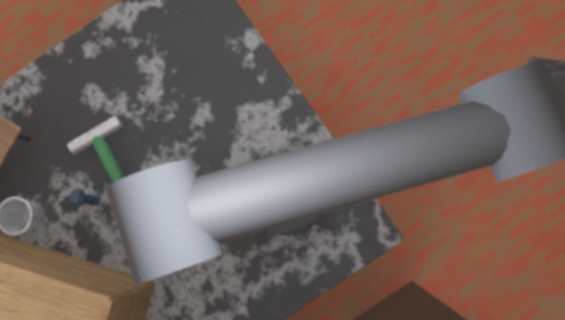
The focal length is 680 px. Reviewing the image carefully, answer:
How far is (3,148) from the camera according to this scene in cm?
123.0

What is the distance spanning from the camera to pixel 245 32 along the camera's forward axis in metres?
1.307

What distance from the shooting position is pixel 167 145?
1298mm

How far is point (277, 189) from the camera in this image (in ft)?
2.193

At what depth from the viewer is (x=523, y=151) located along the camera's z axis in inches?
27.40

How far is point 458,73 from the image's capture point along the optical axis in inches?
82.64

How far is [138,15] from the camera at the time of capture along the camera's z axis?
1324 millimetres

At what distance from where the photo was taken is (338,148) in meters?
0.687

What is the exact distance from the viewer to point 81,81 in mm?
1319
